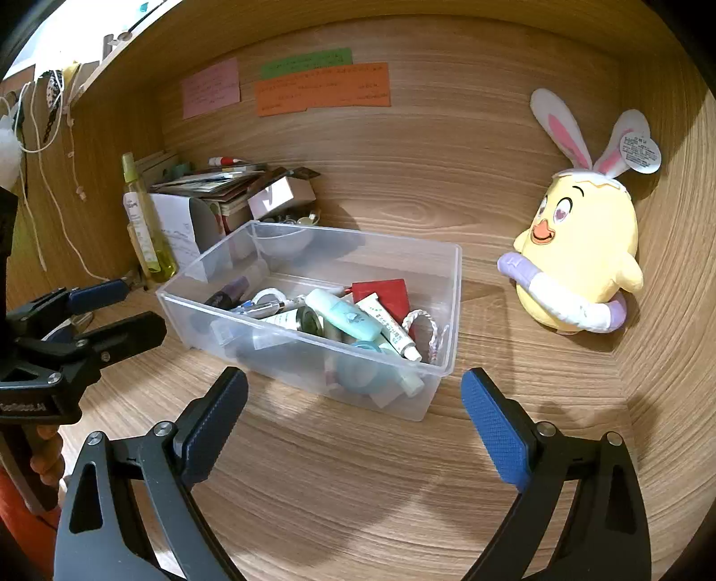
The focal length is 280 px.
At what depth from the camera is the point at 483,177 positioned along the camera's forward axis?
12.07 inches

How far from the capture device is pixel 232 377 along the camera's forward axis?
100mm

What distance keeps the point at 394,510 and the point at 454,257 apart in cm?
23.1

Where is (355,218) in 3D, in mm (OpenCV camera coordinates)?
(4, -118, 407)

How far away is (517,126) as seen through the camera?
247 millimetres

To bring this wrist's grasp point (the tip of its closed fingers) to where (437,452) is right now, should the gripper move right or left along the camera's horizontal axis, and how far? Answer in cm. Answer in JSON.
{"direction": "right", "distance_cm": 6.1}

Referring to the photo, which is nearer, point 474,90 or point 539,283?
point 539,283

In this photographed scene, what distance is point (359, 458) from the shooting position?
0.569 ft

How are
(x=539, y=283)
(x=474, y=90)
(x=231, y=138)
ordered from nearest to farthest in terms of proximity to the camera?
(x=539, y=283), (x=474, y=90), (x=231, y=138)

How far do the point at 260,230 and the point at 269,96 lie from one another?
0.22 m

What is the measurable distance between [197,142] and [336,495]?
568 mm

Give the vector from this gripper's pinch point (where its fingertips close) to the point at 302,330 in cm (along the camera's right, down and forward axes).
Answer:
(-4.0, -1.1, 8.2)

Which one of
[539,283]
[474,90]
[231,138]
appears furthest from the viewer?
[231,138]

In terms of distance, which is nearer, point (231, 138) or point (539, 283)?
point (539, 283)

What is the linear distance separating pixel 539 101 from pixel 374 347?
0.34 m

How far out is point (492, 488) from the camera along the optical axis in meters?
0.14

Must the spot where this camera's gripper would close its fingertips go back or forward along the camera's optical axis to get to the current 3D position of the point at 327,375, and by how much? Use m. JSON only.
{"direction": "forward", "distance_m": 0.061}

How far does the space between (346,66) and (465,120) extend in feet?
0.56

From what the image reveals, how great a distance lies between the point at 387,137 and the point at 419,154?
0.05 m

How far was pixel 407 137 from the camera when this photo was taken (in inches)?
12.24

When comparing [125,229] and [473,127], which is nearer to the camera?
[473,127]

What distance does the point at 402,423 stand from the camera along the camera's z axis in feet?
0.64

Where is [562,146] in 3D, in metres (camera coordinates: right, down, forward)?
(0.247, -0.178, 0.219)

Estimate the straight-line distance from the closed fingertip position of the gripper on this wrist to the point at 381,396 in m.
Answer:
0.07

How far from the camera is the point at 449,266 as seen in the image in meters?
0.27

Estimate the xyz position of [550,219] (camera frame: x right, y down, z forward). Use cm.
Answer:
(19.7, -7.8, 21.7)

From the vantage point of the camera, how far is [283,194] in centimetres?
34.1
